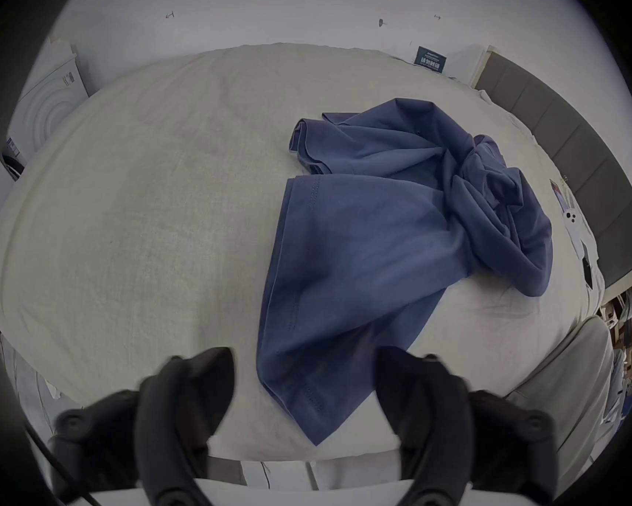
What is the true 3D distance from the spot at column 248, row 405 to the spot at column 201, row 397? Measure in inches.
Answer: approximately 2.1 in
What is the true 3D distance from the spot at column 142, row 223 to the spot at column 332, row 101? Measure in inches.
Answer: approximately 11.8 in
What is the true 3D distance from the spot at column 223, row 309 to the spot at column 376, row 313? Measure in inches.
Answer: approximately 3.8 in
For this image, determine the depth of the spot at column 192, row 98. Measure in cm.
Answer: approximately 24.6 cm
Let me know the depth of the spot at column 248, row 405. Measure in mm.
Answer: approximately 103 mm
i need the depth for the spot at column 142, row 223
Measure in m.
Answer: approximately 0.143 m
